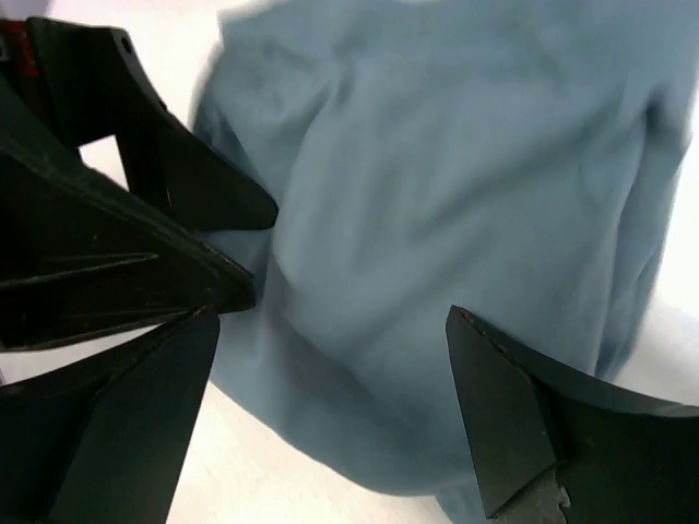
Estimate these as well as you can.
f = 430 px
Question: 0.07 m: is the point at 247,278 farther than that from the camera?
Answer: Yes.

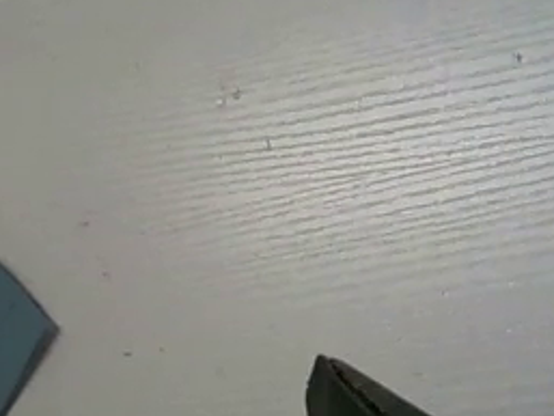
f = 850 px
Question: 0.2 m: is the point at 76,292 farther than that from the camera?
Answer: Yes.

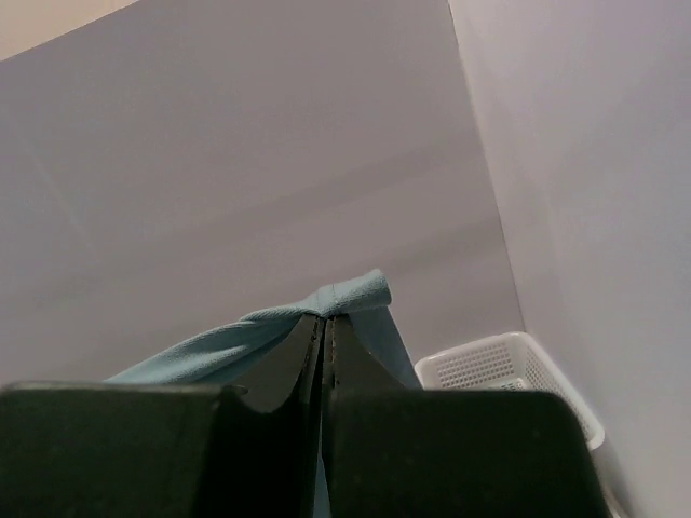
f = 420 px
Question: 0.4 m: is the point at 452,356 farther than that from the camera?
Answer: Yes.

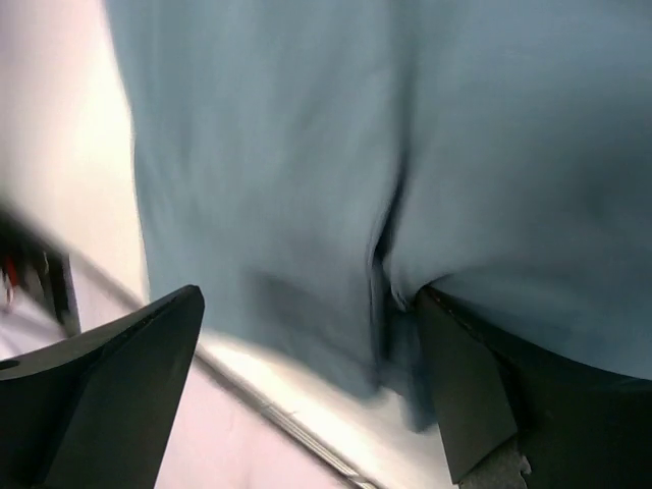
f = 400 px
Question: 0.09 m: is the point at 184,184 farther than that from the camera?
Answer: Yes.

